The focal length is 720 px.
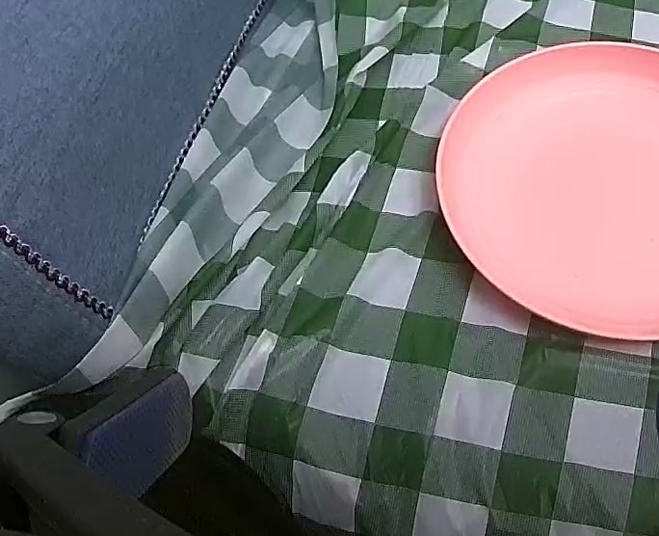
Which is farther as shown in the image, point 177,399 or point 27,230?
point 27,230

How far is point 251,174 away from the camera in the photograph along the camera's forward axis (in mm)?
384

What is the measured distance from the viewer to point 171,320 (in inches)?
13.37

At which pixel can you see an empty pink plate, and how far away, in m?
[620,190], 0.360 m

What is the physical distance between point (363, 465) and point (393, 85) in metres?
0.228

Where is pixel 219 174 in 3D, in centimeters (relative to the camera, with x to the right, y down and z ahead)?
(-6.0, -4.9, 37.9)

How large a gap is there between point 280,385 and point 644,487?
17.4cm

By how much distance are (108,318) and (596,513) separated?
0.233 m

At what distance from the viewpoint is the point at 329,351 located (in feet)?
1.127

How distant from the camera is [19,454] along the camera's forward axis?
8.8 centimetres

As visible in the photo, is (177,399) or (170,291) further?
(170,291)

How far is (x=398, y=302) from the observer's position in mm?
354

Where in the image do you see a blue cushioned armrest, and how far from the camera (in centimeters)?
(62, 98), 29.6 centimeters

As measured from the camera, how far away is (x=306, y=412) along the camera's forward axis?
333mm

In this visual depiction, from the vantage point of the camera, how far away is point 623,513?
0.283 meters

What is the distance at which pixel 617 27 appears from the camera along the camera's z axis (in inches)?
17.15

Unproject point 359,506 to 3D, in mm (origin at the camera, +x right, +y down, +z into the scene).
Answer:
(12, 109, 316)

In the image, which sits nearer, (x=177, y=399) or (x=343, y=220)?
(x=177, y=399)

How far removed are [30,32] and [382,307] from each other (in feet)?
0.703
